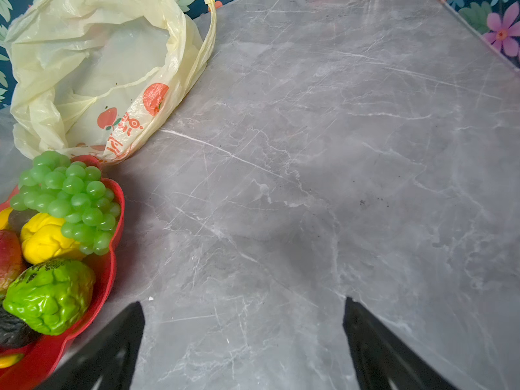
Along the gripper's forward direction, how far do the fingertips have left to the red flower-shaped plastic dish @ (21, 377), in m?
0.046
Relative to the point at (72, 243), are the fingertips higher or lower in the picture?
lower
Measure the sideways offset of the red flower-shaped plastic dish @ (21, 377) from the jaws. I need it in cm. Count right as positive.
-20.3
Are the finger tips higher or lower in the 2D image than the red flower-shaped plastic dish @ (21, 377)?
higher
